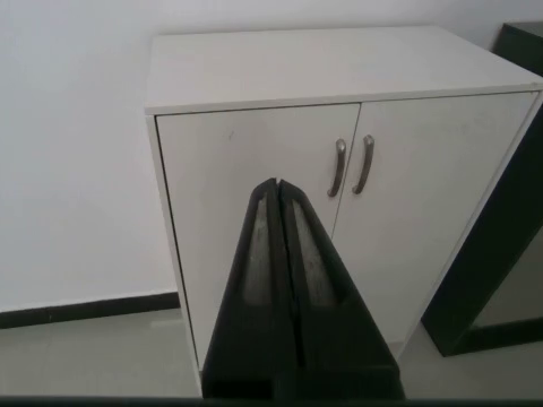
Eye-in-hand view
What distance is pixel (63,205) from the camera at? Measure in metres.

~0.727 metres.

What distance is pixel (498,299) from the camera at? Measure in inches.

~31.8 inches.

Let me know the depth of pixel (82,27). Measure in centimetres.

~54.3 centimetres.

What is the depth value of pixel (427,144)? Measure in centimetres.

~48.3 centimetres.

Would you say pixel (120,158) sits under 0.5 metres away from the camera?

No.

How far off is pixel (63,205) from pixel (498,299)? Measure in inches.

~36.3 inches.

